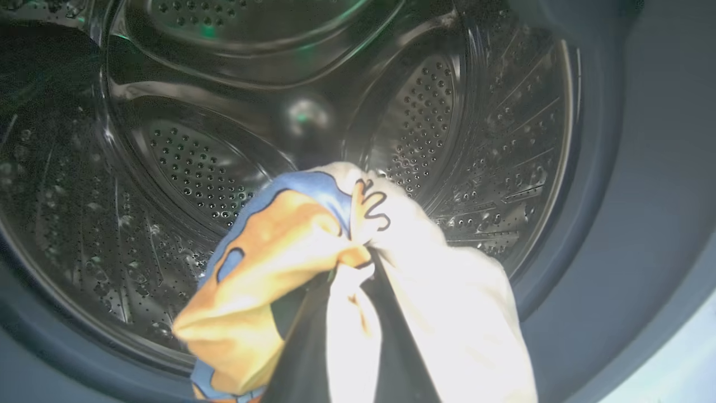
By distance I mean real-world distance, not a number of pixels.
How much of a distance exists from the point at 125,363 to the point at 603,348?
0.27 m

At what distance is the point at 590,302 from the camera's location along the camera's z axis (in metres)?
0.12

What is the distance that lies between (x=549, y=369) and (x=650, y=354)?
0.160 feet

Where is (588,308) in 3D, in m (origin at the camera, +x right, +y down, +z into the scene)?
(0.112, 0.055, 0.126)

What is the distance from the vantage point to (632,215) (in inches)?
4.14

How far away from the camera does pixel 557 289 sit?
14.1 centimetres

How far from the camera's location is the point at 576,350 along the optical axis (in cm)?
12.9

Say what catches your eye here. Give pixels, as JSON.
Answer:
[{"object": "perforated steel drum", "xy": [195, 168]}, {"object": "clothes", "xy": [279, 240]}]

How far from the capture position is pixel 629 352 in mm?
109

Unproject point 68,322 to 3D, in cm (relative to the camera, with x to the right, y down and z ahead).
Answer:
(-17.1, 7.6, 15.4)

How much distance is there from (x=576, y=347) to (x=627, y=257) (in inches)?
2.09

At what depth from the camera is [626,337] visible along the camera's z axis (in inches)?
4.35

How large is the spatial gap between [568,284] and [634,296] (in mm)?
29

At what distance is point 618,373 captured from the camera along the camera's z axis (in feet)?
0.37

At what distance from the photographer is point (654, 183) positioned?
0.311 feet
